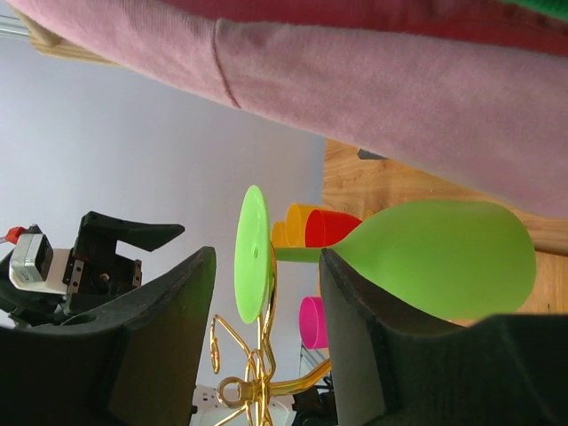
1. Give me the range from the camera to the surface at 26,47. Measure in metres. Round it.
Somewhere near 0.78 m.
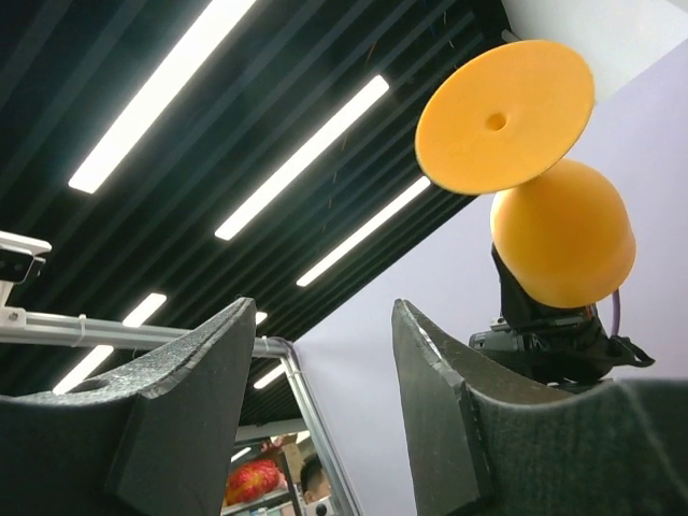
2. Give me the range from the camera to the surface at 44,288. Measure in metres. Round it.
Somewhere near 2.10 m.
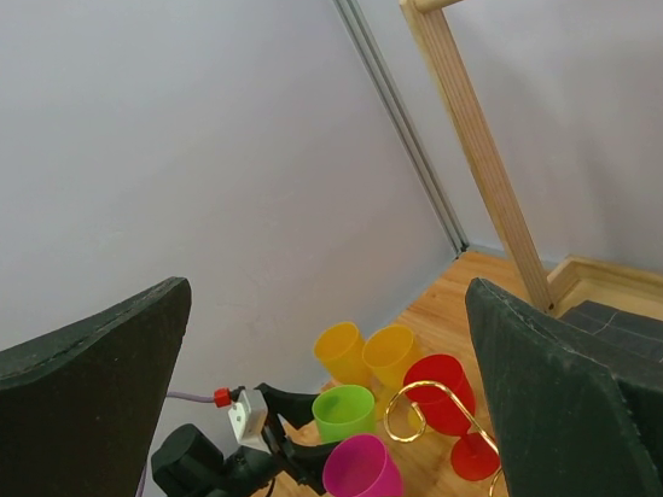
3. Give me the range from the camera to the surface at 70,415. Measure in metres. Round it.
Somewhere near 0.09 m.
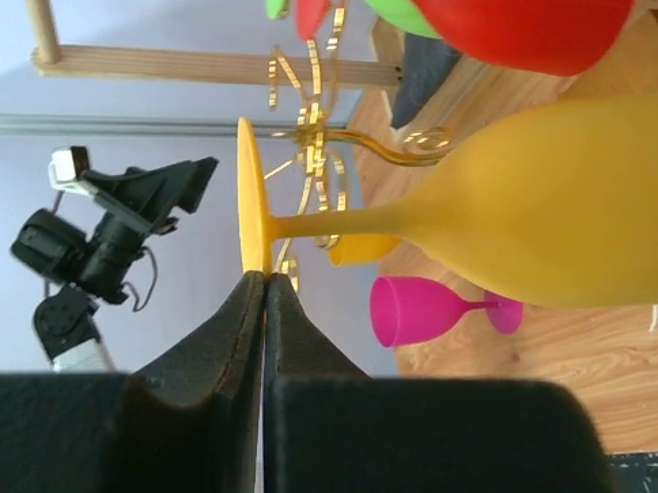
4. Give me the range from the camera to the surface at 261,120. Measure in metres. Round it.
Somewhere near 1.16 m.
